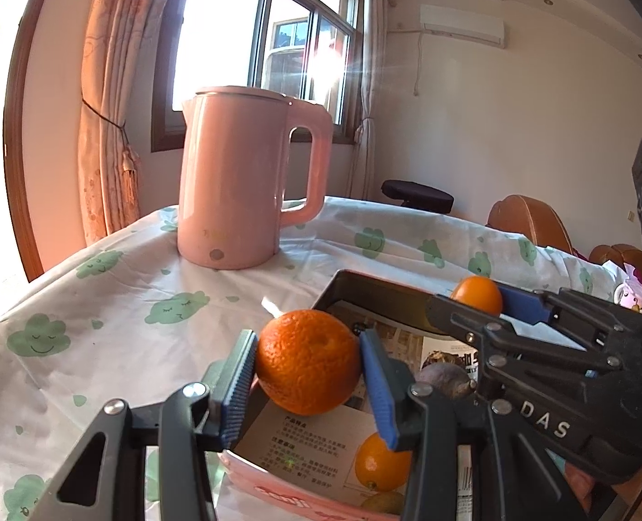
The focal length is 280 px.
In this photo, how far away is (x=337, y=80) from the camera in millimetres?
1943

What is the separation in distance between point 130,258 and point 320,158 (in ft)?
0.87

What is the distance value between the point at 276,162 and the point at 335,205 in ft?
0.48

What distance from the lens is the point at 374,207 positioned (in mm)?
442

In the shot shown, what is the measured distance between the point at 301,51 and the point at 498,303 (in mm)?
1947

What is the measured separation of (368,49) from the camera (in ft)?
5.83

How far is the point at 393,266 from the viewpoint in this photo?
37.4 cm

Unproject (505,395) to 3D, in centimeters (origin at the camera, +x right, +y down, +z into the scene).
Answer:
(6.3, 4.4, 7.0)

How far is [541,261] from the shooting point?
38.9 cm

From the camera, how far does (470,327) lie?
4.50 inches

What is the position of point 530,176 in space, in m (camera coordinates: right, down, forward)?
(1.879, -0.757, 1.870)

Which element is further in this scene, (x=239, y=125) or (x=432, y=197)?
(x=432, y=197)

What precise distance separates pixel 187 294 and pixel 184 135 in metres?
0.94

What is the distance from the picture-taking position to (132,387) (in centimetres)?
15.3

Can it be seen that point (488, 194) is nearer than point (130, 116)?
No

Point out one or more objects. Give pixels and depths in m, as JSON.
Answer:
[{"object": "small orange", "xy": [382, 463], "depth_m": 0.113}, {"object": "pebbly-skinned mandarin", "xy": [308, 361], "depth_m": 0.098}]

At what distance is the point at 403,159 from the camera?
2.39 metres
